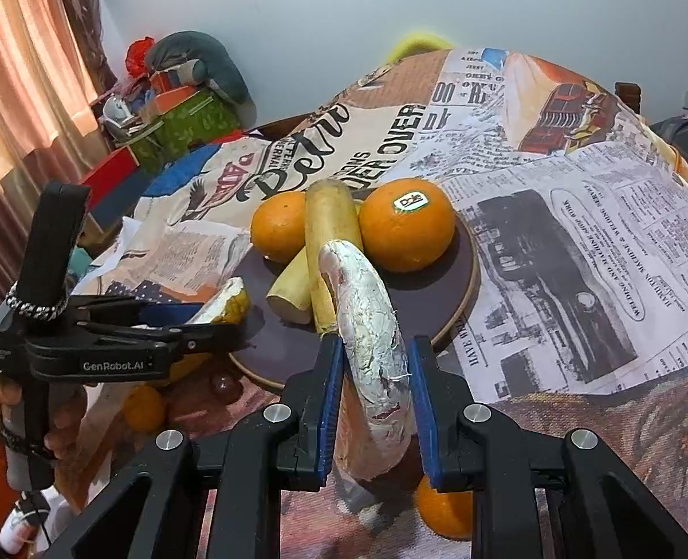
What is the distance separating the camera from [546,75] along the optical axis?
449mm

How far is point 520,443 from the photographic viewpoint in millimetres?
64

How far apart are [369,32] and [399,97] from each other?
99.8 cm

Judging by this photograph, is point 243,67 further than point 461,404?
Yes

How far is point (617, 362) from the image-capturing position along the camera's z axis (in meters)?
0.156

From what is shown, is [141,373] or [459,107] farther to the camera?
[459,107]

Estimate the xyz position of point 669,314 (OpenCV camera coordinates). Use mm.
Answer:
(212, 27, 158)

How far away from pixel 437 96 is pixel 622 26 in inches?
46.96

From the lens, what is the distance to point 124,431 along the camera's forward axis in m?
0.210

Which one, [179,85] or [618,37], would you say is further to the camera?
[179,85]

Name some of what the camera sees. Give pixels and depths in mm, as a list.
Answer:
- thinner pomelo slice [371, 334]: 114 mm
- printed tablecloth [583, 254]: 208 mm

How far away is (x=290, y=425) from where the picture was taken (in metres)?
0.077

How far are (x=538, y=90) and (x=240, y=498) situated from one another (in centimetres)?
59.1

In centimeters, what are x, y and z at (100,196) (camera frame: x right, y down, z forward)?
(-79.8, -25.3, 93.1)

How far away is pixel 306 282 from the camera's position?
230 mm

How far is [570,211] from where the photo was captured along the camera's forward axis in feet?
0.770

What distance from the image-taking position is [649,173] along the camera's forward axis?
237mm

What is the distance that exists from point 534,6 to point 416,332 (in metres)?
1.435
